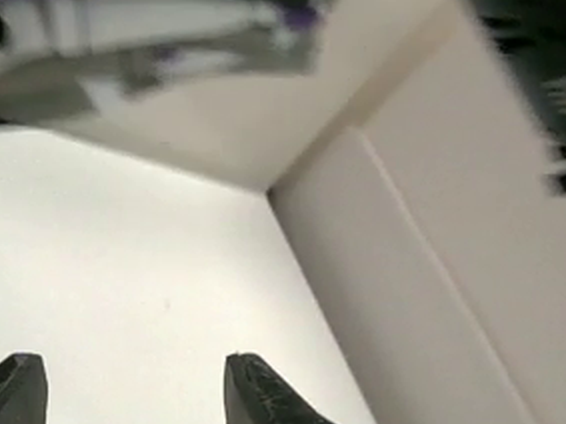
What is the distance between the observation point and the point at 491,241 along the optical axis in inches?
36.12

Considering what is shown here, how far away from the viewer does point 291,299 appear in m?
0.96

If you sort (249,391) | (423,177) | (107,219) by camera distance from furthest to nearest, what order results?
(423,177), (107,219), (249,391)

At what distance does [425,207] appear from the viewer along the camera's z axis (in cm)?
97.7

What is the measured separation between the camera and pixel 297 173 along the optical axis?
3.631ft

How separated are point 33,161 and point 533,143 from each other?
1.762 feet

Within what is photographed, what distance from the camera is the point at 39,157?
0.78 meters

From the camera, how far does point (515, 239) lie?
900 millimetres

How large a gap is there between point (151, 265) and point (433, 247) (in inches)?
13.83

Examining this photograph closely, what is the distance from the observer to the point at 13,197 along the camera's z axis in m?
0.71

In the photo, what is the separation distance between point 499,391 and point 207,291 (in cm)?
33.4

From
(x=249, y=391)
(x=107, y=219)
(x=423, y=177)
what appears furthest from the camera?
(x=423, y=177)

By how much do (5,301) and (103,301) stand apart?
109 mm

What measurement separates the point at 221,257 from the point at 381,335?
0.745 ft

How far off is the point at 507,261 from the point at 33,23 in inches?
30.71

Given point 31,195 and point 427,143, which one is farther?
point 427,143

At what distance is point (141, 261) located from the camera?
787mm

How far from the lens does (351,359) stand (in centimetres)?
99.1

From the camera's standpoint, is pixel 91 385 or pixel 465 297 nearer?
pixel 91 385

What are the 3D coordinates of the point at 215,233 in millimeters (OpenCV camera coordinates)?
(-82, 25, 928)

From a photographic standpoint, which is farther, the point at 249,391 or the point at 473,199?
the point at 473,199

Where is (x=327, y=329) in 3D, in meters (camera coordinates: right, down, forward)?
(0.052, 0.144, 0.971)

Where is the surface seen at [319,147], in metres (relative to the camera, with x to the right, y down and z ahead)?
(0.045, -0.086, 1.087)
